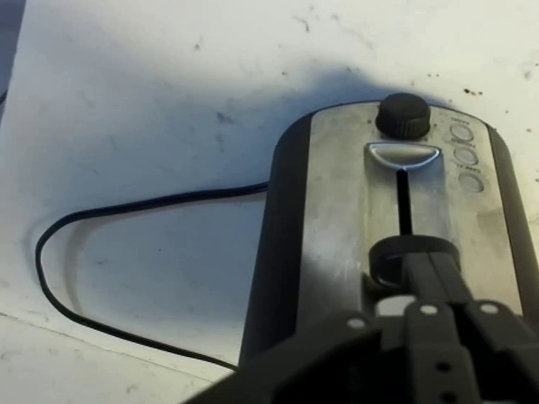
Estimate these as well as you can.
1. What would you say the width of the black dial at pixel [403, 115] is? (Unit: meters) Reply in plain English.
For the black dial at pixel [403, 115], the width is 0.028 meters.
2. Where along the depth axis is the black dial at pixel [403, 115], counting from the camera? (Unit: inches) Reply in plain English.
The black dial at pixel [403, 115] sits 10.5 inches from the camera.
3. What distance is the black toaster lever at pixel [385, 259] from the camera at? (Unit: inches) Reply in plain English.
Seen from the camera, the black toaster lever at pixel [385, 259] lies at a depth of 8.0 inches.
